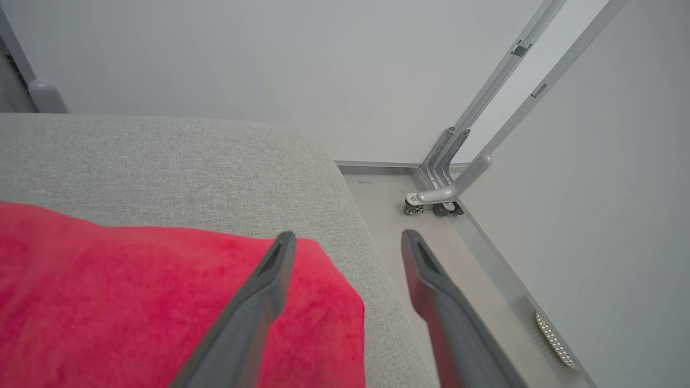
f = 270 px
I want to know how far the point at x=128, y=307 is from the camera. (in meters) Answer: 0.123
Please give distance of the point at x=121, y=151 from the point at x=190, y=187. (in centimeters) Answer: 8.4
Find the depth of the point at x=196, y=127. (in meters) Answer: 0.322
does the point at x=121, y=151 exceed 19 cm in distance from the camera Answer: yes
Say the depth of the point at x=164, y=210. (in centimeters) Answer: 22.9
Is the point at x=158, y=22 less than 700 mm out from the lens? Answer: yes
